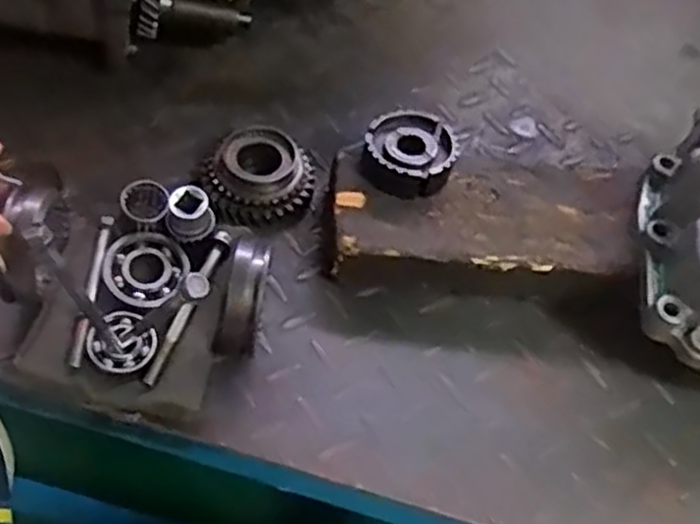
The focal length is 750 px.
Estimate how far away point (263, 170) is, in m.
0.51
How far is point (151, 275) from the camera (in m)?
0.46
